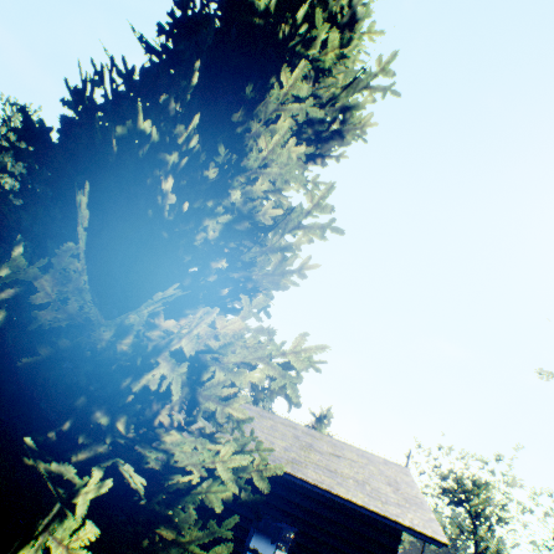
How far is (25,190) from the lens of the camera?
320 inches

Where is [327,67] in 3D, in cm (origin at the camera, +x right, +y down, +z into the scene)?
(122, -510, 1009)

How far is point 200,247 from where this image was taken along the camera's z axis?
779 cm

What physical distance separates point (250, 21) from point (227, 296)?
6091 mm

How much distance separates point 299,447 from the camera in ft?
35.5

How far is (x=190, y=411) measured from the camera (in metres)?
6.62

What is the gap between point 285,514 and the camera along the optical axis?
349 inches

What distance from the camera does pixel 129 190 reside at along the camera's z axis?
20.9 ft

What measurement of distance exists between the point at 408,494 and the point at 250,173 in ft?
28.6

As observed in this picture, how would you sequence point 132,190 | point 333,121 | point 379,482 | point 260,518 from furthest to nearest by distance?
point 333,121 → point 379,482 → point 260,518 → point 132,190

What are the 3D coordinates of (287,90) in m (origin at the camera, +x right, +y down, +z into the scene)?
(0.21, -3.81, 8.37)

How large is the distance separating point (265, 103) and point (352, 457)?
1017 centimetres

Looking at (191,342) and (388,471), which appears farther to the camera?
(388,471)

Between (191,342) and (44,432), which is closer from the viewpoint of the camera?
(191,342)

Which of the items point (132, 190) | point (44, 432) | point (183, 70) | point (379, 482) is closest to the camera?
point (44, 432)

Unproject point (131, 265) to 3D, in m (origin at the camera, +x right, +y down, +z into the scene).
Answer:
(-2.69, -0.20, 7.27)

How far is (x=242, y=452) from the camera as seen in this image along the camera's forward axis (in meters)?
7.35

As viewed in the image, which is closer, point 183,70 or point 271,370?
point 271,370

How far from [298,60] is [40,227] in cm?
722

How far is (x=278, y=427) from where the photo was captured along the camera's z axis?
12577mm

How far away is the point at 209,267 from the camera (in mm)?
7319

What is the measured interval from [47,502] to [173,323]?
314 cm

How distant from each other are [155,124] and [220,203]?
6.59 ft
